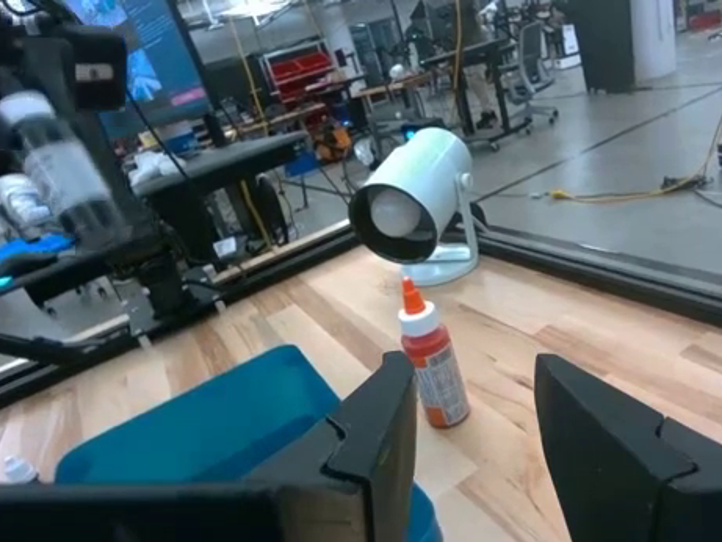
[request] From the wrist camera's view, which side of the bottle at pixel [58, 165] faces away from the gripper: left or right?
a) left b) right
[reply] a) left
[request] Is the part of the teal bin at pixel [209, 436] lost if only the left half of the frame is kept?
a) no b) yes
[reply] a) no
